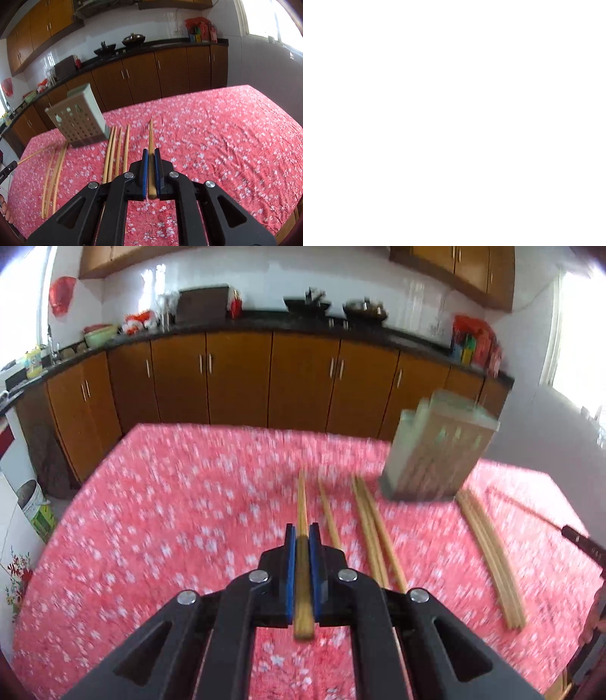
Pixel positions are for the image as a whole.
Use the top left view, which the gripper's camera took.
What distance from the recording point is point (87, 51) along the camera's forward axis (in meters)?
1.389

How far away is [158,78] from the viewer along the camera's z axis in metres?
1.371

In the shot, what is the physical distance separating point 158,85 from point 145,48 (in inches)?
19.64

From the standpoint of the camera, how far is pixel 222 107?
0.322 metres

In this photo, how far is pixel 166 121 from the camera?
0.314 meters

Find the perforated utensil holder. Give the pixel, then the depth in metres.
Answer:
[79, 118], 0.242 metres

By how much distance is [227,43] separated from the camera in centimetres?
116.1

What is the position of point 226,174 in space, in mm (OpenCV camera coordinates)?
(136, 93, 164)

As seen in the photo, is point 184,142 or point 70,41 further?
point 70,41

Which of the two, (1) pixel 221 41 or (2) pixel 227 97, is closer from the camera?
(2) pixel 227 97

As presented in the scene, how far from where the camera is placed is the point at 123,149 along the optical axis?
0.860 feet

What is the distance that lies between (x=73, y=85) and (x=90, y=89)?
128.4cm

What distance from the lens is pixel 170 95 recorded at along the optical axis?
1.546m

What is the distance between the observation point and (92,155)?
0.261 m

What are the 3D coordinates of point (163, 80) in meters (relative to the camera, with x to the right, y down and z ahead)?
(0.153, -0.540, 1.400)

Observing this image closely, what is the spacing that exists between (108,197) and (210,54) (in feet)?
5.821

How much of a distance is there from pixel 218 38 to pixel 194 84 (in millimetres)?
946

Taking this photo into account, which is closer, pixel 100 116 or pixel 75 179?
pixel 75 179
